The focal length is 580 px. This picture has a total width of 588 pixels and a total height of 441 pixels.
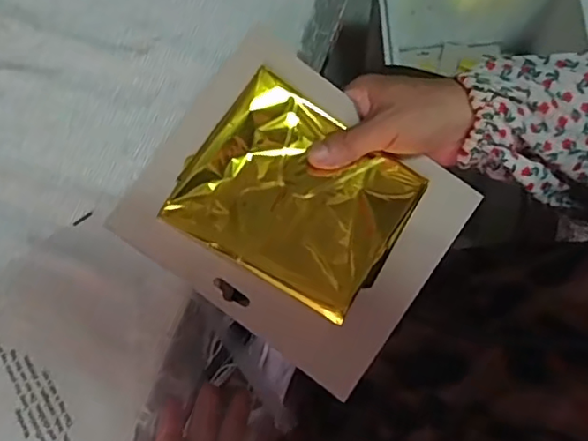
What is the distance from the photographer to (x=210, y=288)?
1.212 ft

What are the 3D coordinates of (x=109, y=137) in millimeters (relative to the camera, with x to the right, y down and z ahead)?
(-136, -61, 422)

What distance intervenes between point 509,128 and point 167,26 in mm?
272

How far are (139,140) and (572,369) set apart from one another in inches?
12.28

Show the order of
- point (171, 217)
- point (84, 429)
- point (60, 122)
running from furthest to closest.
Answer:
point (60, 122) > point (171, 217) > point (84, 429)

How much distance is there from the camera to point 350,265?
0.365 meters

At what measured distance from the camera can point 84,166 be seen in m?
0.415

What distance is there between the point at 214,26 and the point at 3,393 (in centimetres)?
29.7

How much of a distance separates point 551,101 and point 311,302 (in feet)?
0.634

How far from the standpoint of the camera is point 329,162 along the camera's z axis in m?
0.379

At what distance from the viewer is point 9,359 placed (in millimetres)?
365

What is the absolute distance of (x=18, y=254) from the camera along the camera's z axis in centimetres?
39.4

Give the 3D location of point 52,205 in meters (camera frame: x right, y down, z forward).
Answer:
(-0.170, -0.010, 0.405)

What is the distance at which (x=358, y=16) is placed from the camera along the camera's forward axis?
129.4cm

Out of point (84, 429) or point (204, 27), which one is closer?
point (84, 429)

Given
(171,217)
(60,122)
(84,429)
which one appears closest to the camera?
(84,429)

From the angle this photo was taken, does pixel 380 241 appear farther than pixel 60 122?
No

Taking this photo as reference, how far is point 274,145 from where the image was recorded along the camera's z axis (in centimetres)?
38.5

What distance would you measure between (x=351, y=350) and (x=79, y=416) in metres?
0.171

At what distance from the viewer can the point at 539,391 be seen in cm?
26.6

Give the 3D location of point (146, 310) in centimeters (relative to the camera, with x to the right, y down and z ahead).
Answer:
(-9.5, 5.8, 36.8)

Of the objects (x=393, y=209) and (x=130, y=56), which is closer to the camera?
(x=393, y=209)

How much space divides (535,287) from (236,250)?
17.9 cm
